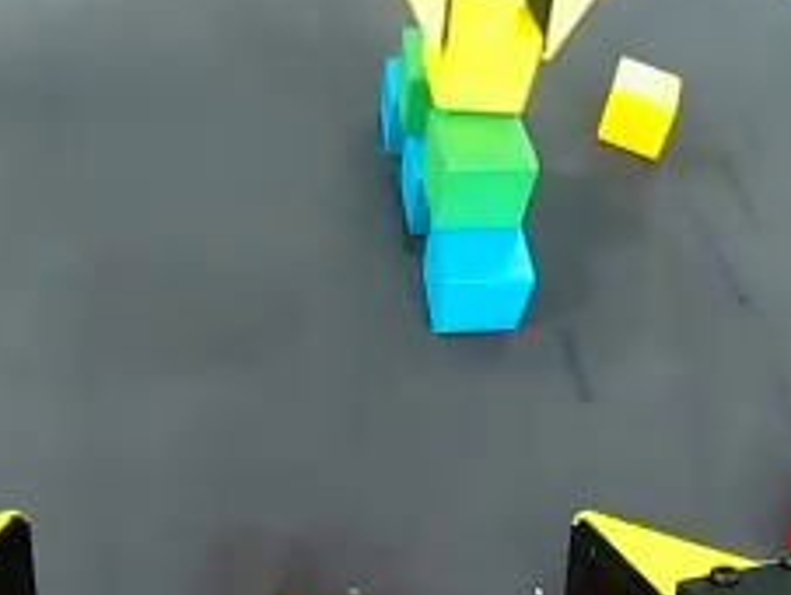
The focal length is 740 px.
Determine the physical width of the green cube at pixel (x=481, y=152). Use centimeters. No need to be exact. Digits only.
3
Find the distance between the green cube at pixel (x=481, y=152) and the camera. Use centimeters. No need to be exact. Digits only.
23
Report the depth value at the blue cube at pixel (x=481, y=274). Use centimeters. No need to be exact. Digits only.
24
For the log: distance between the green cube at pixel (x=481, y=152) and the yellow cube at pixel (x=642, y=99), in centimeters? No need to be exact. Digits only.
12
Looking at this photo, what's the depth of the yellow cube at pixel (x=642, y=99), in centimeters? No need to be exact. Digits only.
30
